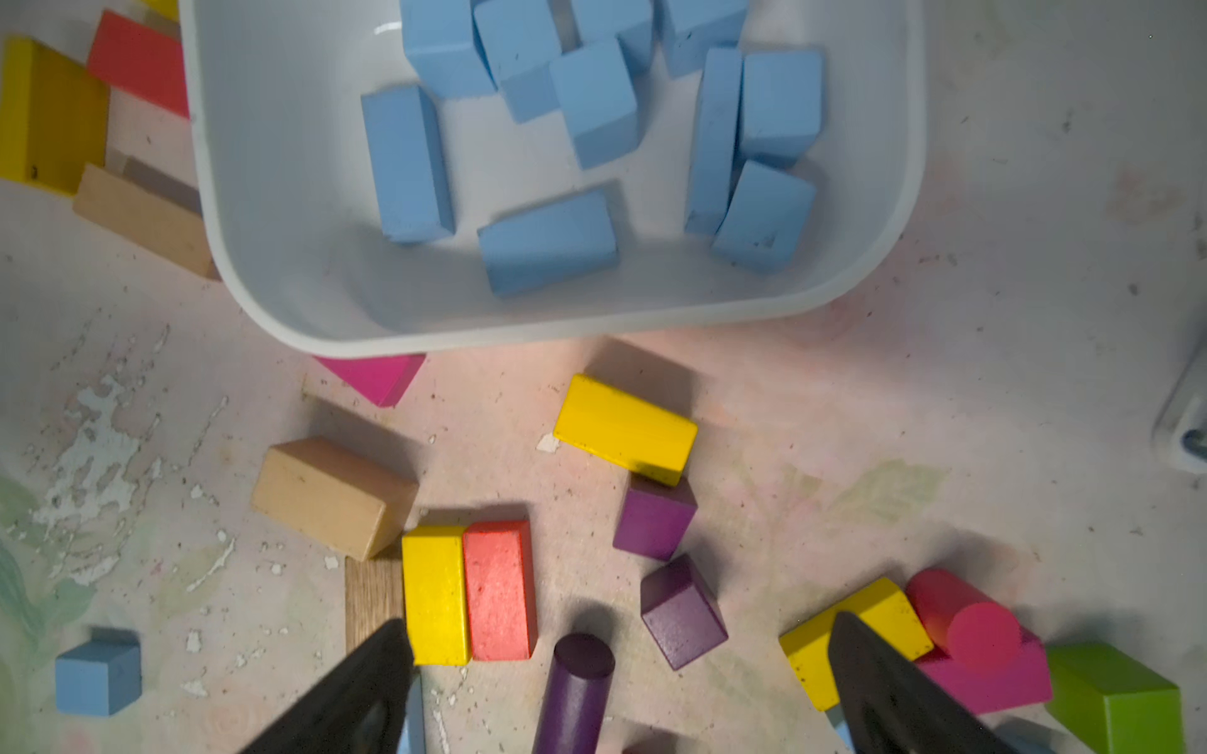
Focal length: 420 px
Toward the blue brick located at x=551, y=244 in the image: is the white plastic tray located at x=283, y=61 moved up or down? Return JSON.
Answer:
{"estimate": "down"}
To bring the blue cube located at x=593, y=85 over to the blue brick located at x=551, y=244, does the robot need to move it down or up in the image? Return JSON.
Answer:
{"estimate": "down"}
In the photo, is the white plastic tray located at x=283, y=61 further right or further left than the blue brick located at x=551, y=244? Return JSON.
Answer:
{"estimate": "left"}
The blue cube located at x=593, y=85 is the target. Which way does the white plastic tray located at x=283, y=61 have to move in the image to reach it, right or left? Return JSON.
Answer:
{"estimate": "right"}
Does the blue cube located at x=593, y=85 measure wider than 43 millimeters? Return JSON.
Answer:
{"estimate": false}
